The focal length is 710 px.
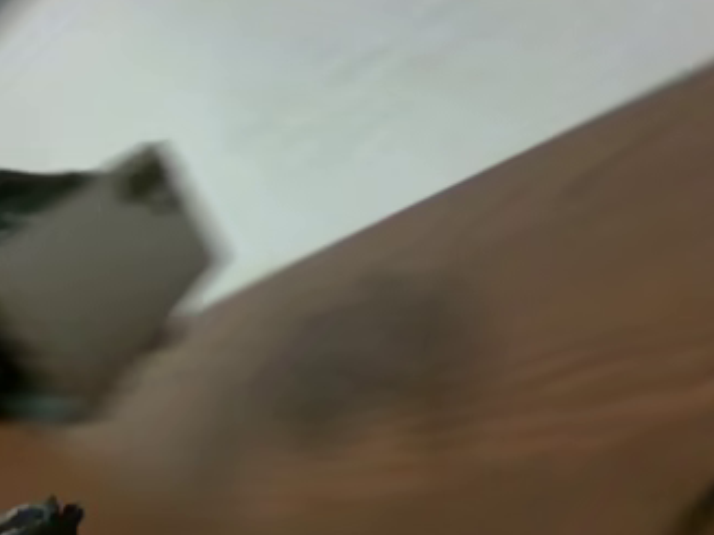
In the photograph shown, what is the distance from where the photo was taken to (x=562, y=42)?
1.803ft

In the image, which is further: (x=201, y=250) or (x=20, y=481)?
(x=20, y=481)

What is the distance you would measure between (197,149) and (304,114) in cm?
12.7

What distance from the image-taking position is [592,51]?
1.791ft

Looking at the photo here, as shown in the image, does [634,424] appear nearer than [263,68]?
Yes

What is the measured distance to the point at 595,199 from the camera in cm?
47.1

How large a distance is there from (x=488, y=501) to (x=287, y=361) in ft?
0.888

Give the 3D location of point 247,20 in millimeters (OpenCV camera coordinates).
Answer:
(-92, -211, 619)

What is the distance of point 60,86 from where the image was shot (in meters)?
0.720

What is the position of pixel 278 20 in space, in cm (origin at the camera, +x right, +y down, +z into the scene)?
(-6.5, -20.9, 61.0)

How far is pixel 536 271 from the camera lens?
1.463ft

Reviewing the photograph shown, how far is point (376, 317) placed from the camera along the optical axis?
0.530 meters

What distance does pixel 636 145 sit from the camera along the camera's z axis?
49.4 centimetres

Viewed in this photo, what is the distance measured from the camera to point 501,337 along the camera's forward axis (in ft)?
1.367

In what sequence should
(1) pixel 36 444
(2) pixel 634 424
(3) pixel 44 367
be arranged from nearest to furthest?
(3) pixel 44 367 → (2) pixel 634 424 → (1) pixel 36 444

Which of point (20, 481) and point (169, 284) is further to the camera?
point (20, 481)

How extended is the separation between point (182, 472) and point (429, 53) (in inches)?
15.10

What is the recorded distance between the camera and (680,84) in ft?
1.721

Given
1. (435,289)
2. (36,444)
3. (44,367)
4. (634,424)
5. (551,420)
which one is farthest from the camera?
(36,444)

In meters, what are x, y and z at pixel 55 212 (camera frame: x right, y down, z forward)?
(-0.121, -0.022, 0.295)

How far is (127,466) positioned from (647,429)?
1.479 feet

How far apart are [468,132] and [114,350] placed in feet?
1.321

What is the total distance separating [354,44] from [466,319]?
0.903 ft
